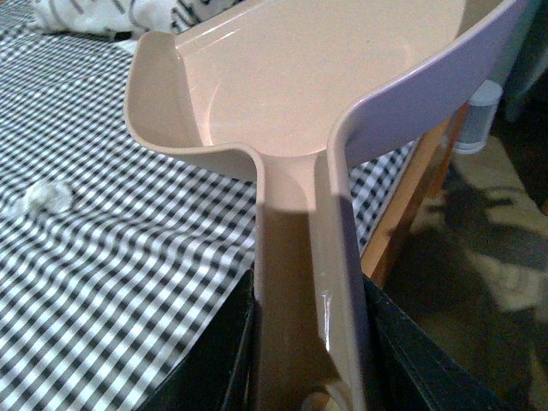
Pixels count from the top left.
Between the pale pink dustpan at (x=291, y=103) and the trash at (x=47, y=197), what's the distance? (in inches)
Answer:
13.6
Compare the depth of the surface at (x=71, y=206) and the pale pink dustpan at (x=291, y=103); which is closer to the camera?
Answer:
pale pink dustpan at (x=291, y=103)
How far would I have to move to get from the surface at (x=284, y=42) to the surface at (x=294, y=70) in a straight line? (in inches)
Answer:
1.1
